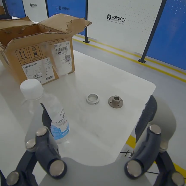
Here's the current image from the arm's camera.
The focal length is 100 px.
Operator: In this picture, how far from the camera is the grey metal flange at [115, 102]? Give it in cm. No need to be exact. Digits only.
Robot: 36
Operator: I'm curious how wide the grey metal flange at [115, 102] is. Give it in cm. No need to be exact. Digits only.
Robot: 5
